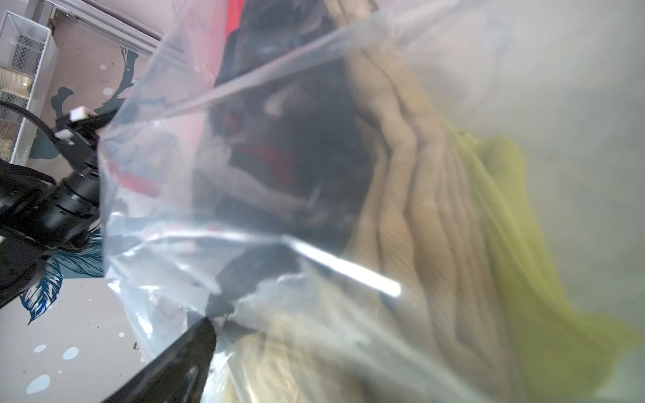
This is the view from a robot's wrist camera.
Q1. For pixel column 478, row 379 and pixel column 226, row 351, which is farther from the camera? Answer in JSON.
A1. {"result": "pixel column 226, row 351"}

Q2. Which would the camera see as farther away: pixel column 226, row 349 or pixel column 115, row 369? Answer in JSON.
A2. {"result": "pixel column 115, row 369"}

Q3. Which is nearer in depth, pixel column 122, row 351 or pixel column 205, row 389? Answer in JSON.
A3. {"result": "pixel column 205, row 389"}

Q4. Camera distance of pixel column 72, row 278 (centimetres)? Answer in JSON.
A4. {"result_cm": 50.5}

